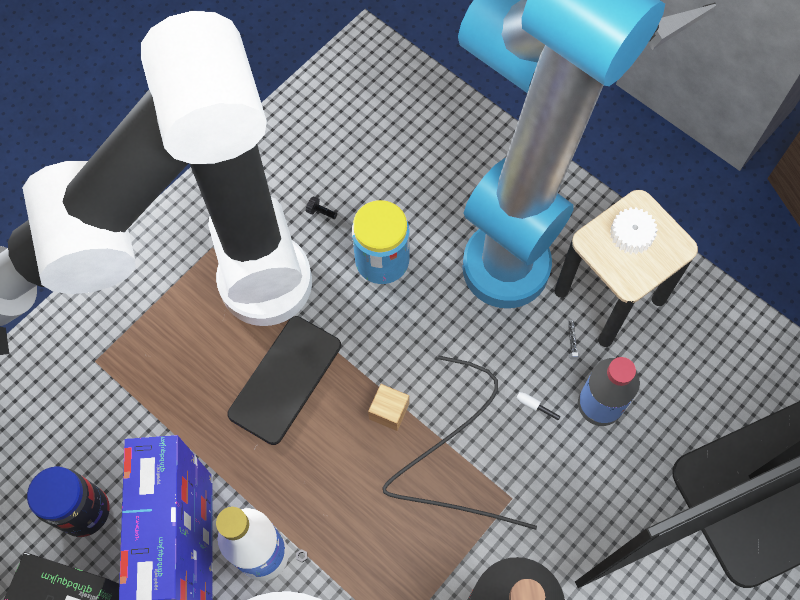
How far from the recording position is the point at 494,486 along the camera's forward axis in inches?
47.92

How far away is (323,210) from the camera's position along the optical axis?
1343mm

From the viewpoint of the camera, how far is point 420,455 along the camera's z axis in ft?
4.032

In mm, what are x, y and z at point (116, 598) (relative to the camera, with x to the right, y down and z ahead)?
(-307, 323, 1080)

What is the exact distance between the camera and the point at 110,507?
47.71 inches

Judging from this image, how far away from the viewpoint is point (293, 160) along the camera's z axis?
4.563ft

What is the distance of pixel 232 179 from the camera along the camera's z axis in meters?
0.991

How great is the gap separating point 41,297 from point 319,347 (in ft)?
4.162

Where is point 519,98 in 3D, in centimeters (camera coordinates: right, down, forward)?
(30.0, -50.6, 250.7)

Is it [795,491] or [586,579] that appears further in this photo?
[795,491]

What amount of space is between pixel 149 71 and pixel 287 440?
0.525m

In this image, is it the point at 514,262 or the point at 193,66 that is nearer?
the point at 193,66

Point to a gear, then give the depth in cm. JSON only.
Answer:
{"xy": [633, 231], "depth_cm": 114.9}

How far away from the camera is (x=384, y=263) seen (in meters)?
1.252

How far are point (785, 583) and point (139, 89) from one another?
195.4cm

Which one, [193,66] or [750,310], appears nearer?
[193,66]

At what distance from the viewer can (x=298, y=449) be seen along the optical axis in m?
1.237

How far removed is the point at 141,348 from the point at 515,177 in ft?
1.772
